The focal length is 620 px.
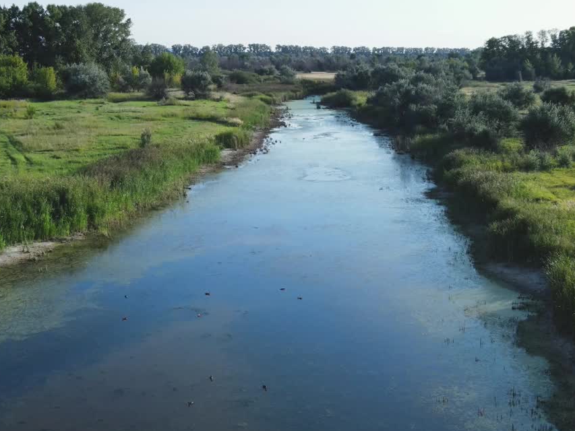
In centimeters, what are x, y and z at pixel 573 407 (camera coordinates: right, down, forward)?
(609, 409, 1277)

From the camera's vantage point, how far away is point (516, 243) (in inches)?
866

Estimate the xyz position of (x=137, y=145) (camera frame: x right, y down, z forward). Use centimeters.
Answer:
(-997, -471, 4201)

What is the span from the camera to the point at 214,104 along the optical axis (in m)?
76.8

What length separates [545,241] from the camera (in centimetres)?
2036

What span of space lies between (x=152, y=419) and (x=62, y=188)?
53.3ft

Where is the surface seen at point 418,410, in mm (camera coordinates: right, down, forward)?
(2812, 4195, 13114)

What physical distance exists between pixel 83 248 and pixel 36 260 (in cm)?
206

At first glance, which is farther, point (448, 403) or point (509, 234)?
point (509, 234)

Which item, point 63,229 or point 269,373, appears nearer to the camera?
point 269,373

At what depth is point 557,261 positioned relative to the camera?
714 inches

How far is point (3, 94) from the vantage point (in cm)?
8211

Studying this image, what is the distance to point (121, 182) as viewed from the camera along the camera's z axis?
101 feet

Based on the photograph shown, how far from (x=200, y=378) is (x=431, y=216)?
17180 millimetres

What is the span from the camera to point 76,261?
23422mm

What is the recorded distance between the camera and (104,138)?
44762mm

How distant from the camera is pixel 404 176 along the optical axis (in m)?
39.1

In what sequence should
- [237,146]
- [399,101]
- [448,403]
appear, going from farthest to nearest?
[399,101] > [237,146] > [448,403]

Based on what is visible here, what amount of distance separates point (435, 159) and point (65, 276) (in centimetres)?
2847

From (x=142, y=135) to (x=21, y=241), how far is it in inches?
768

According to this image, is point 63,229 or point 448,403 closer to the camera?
point 448,403

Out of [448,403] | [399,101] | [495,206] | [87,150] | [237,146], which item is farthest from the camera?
[399,101]

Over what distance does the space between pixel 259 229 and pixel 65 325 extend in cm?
1112
